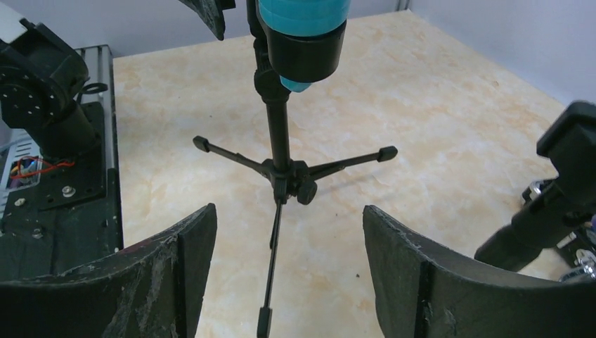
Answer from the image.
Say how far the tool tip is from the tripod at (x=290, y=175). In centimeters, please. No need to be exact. Distance is 10 cm.
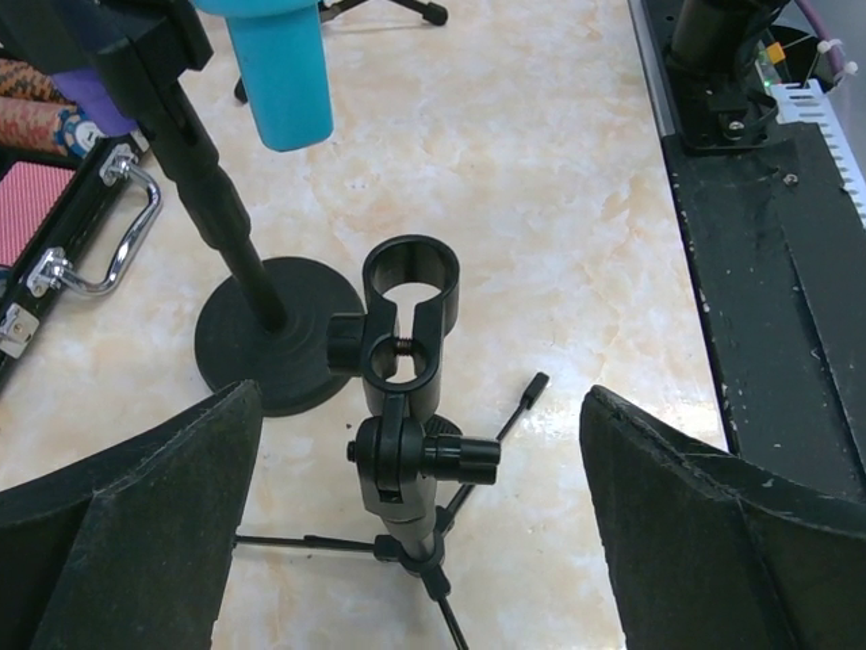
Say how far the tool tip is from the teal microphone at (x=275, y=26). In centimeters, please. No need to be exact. Distance is 9 cm.
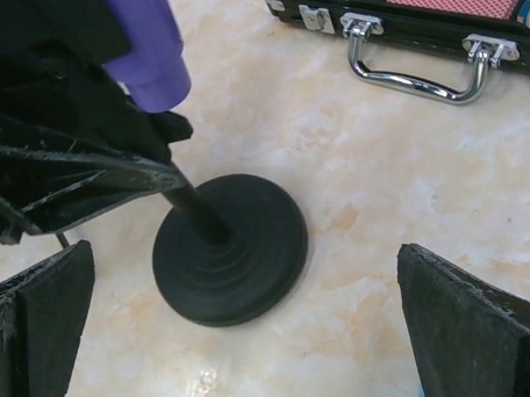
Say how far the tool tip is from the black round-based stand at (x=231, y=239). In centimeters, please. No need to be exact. Distance is 19 cm.
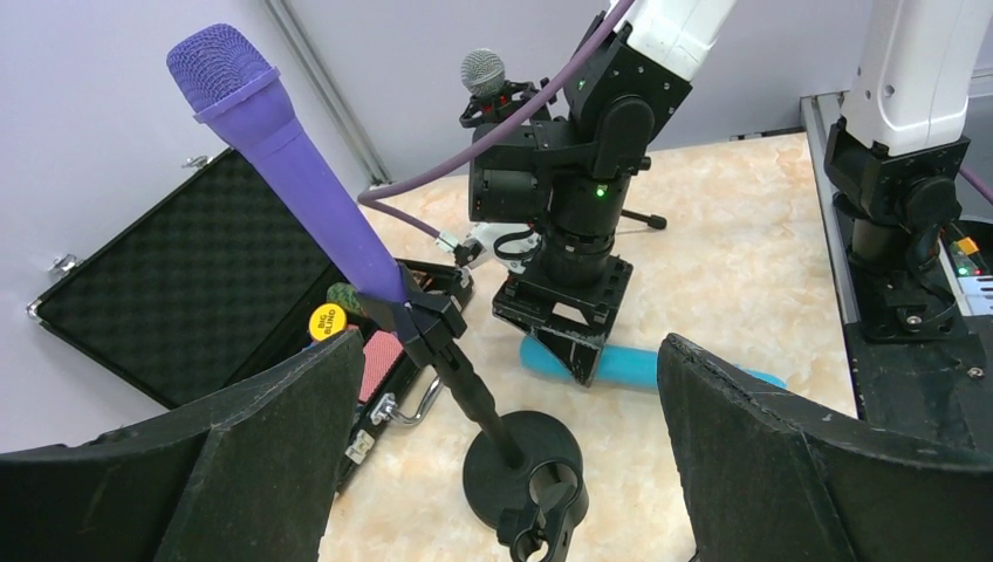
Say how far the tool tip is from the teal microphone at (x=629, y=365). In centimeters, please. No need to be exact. Distance is 34 cm.
